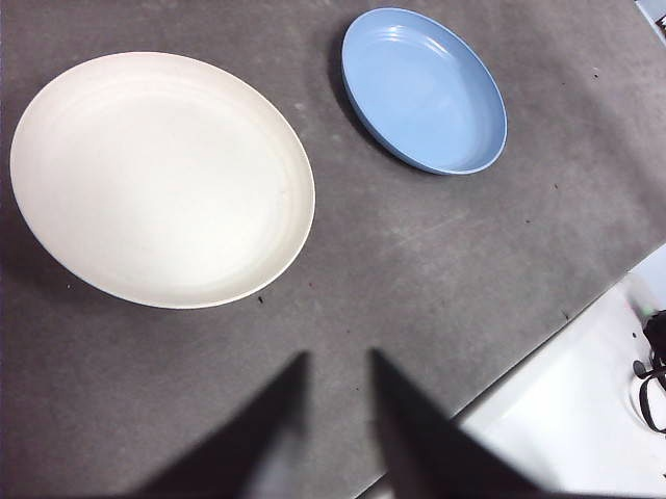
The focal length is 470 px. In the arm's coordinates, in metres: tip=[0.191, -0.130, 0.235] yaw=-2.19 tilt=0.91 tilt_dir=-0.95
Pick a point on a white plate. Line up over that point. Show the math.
White plate: pixel (161, 180)
Going straight down, the gripper lands at: (214, 446)
Offset right in the image ≈ -0.061 m
Offset up in the image ≈ 0.177 m
Image right, in the arm's axes = (cos(yaw), sin(yaw)) = (cos(-2.19), sin(-2.19)) = (-0.580, -0.814)
Image up, in the arm's axes = (-sin(yaw), cos(yaw)) = (0.814, -0.580)
Move = offset right × image right + offset up × image up = -0.061 × (-0.580, -0.814) + 0.177 × (0.814, -0.580) = (0.179, -0.053) m
New position = tip + move = (0.191, -0.130) + (0.179, -0.053) = (0.370, -0.183) m
Length of the move = √(0.179² + (-0.053)²) = 0.187 m
Lined up before the move (within 0.02 m)? 0.187 ≥ 0.02, so no
